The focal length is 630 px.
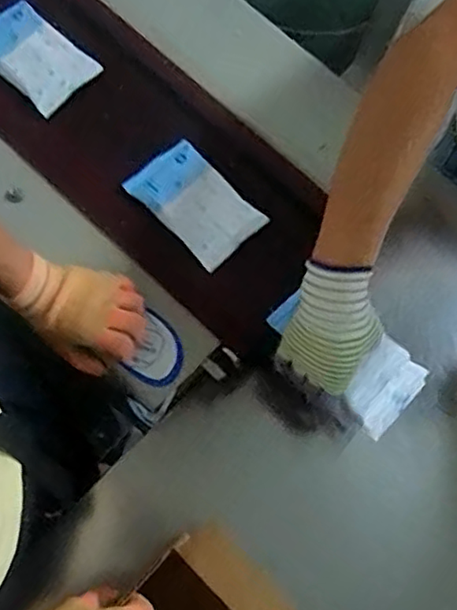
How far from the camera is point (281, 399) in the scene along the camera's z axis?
0.755 metres

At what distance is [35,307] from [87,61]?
29.3 cm

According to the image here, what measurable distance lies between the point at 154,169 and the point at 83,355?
0.696ft

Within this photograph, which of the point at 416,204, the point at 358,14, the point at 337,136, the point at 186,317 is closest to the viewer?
the point at 186,317

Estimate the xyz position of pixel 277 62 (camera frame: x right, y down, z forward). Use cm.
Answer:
(5.2, -26.7, 76.4)

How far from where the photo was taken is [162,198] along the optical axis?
678 mm

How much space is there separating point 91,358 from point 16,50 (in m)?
0.352

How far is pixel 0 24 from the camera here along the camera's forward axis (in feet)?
2.382

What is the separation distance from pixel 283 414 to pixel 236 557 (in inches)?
10.29

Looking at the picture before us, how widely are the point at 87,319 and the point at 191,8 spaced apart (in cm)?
42.1

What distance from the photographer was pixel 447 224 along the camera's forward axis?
0.882 metres

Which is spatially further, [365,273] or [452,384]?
[452,384]

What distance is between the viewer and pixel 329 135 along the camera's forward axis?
72.0cm

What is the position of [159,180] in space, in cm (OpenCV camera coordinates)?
(-7.4, -12.8, 68.4)

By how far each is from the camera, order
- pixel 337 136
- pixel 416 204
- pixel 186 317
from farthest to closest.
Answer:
pixel 416 204
pixel 337 136
pixel 186 317

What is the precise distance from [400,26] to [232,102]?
0.714m

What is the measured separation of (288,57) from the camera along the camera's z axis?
2.490ft

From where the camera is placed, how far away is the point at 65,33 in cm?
73.8

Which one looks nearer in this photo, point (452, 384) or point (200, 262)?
point (200, 262)

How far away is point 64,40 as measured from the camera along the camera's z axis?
730mm

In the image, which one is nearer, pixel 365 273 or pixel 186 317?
pixel 365 273

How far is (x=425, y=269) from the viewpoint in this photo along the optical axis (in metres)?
0.857

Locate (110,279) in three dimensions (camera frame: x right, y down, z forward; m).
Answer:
(-0.117, -0.024, 0.623)
